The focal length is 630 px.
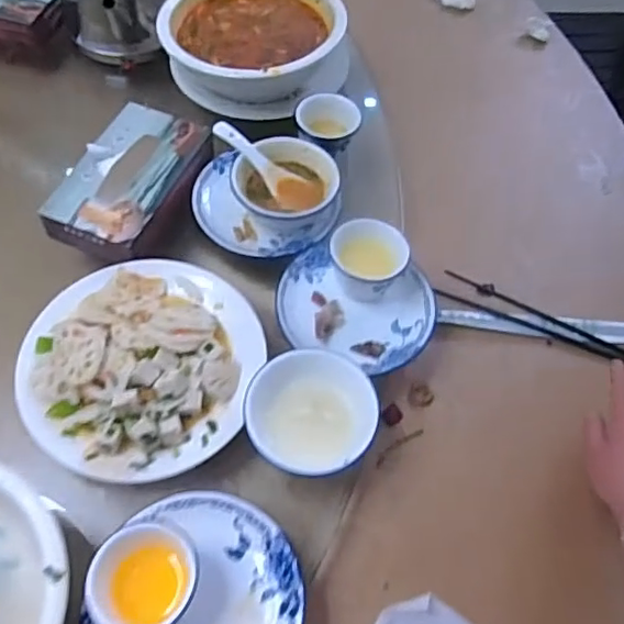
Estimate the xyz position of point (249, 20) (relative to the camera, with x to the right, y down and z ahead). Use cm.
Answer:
(-7.7, -36.3, 78.8)

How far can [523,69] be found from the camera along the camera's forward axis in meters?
0.89

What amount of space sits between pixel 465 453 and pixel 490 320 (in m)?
0.15

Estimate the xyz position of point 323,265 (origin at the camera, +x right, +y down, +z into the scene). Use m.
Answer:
(0.012, -0.048, 0.651)

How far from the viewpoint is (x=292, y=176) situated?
2.237 feet

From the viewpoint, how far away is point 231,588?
0.49 metres

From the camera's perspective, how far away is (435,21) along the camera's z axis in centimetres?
94.2

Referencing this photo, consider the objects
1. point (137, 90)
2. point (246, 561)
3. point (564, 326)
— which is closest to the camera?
point (246, 561)

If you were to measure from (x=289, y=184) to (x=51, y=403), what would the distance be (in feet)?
1.07

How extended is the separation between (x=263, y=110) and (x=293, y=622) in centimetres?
55.6

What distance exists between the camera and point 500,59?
90.9 centimetres

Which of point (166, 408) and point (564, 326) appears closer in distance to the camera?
point (166, 408)

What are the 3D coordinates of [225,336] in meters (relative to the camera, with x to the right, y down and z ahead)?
(-0.082, 0.023, 0.600)

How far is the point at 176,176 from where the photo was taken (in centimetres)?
67.0

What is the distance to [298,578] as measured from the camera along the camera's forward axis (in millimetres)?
488

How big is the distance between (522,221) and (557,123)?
169mm

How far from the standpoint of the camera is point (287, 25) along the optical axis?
788mm

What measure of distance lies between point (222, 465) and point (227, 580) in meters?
0.11

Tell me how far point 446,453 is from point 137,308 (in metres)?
0.33

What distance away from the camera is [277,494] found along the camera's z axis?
0.58 m

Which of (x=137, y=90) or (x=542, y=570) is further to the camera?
(x=137, y=90)

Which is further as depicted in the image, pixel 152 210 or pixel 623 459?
pixel 152 210

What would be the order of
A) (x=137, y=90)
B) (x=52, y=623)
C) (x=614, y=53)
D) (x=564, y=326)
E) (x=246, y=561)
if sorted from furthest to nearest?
(x=614, y=53), (x=137, y=90), (x=564, y=326), (x=246, y=561), (x=52, y=623)
